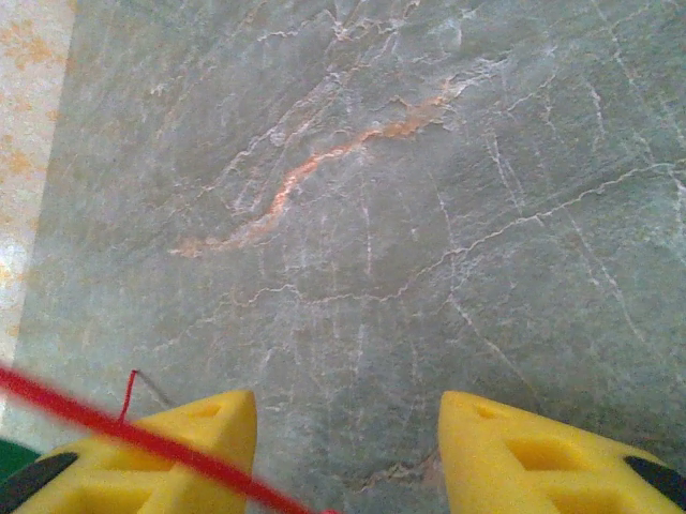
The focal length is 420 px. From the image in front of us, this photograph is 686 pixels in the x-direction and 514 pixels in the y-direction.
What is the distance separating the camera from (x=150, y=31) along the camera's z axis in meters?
0.296

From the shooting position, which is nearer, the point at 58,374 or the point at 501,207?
the point at 501,207

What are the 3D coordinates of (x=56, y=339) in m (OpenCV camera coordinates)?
(-0.261, 0.078, 0.372)

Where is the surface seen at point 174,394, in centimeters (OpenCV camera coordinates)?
(-8.8, 7.2, 21.2)

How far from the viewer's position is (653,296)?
0.271 feet

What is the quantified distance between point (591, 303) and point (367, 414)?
7.1 cm

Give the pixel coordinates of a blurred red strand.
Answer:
[102, 424]

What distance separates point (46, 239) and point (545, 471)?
51.4 centimetres

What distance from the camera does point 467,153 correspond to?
0.376 ft

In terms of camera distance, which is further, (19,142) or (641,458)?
(19,142)

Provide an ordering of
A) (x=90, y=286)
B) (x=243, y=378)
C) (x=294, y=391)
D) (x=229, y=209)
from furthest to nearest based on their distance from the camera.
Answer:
(x=90, y=286), (x=229, y=209), (x=243, y=378), (x=294, y=391)

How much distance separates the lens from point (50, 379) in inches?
14.48

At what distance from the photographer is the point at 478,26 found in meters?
0.117

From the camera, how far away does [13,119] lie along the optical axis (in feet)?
1.665

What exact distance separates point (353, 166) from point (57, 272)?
378 mm

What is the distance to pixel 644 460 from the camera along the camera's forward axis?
63 millimetres

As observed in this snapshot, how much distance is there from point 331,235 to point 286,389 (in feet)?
0.194

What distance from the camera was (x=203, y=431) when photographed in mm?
72
